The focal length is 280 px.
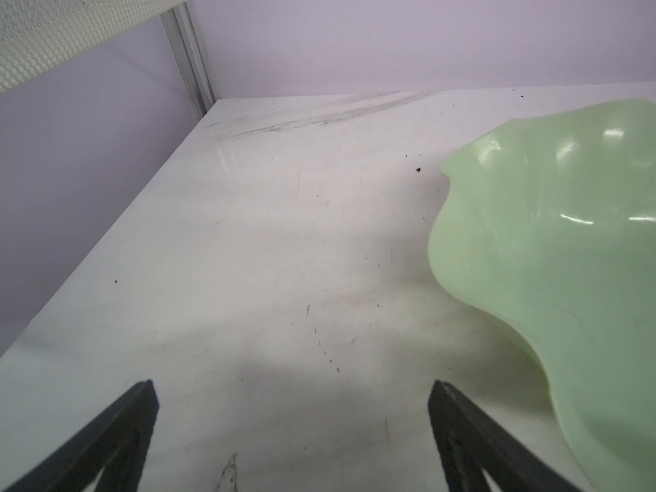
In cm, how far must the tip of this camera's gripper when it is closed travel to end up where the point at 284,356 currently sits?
7.0

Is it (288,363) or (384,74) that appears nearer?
(288,363)

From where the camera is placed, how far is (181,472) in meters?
0.128

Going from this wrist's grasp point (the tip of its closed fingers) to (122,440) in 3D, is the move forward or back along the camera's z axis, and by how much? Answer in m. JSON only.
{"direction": "back", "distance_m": 0.023}

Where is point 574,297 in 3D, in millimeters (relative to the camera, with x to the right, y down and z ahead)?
(138, 27, 175)

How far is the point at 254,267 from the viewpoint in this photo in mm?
202

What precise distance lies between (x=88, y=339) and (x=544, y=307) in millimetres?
283

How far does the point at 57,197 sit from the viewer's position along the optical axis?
228 millimetres

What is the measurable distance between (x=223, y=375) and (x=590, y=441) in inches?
5.91

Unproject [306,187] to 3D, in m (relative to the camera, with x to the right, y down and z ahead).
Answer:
(-0.022, -0.051, 0.258)

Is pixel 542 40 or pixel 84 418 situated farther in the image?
pixel 542 40

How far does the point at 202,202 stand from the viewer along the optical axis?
253 mm

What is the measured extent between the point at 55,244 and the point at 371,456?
30.1cm

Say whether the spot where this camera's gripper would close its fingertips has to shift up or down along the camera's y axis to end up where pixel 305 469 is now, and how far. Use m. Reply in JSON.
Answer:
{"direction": "down", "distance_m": 0.047}

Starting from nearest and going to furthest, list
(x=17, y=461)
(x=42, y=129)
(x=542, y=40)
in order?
(x=17, y=461) < (x=42, y=129) < (x=542, y=40)

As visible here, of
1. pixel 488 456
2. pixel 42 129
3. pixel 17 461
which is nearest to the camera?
pixel 488 456

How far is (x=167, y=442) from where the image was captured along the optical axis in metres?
0.135

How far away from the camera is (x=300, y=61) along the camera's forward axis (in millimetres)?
390

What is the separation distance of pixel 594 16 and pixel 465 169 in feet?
1.054

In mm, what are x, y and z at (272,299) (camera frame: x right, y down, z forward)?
(-38, 34, 185)

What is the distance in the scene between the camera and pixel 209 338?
169mm

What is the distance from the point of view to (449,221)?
13.5 cm

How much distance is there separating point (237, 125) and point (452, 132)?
0.252 meters

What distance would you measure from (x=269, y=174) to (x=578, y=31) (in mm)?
374

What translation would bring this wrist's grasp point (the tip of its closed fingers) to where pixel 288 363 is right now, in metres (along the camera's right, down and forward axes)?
(-0.012, 0.014, 0.065)

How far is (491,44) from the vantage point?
1.161 ft

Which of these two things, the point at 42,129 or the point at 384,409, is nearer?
the point at 384,409
